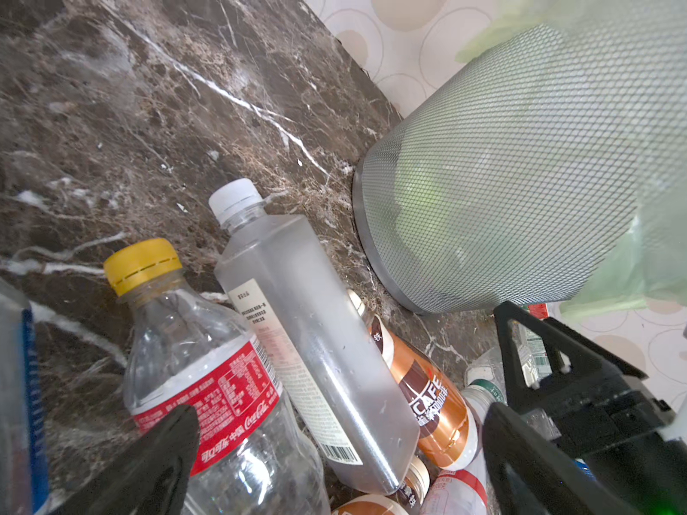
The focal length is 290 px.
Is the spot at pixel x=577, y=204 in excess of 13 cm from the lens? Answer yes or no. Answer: Yes.
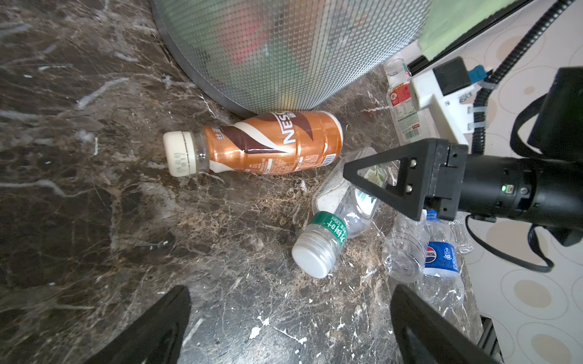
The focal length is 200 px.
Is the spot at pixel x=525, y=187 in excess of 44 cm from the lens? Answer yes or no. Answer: No.
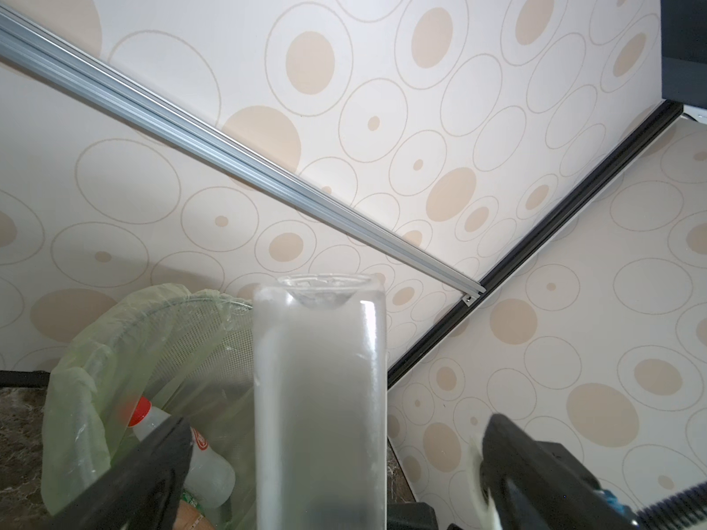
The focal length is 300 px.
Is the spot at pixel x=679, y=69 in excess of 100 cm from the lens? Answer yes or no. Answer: No.
